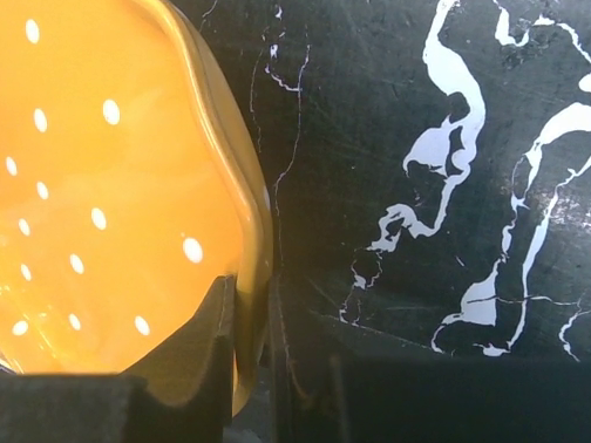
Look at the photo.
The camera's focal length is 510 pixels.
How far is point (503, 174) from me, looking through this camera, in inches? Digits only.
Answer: 7.1
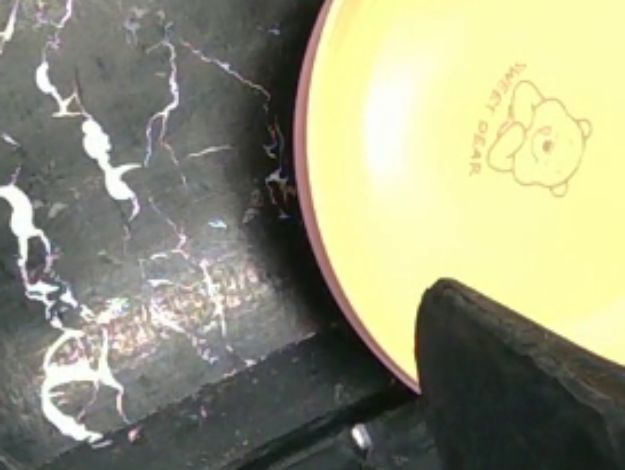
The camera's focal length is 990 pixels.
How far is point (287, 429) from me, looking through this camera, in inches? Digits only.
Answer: 13.9
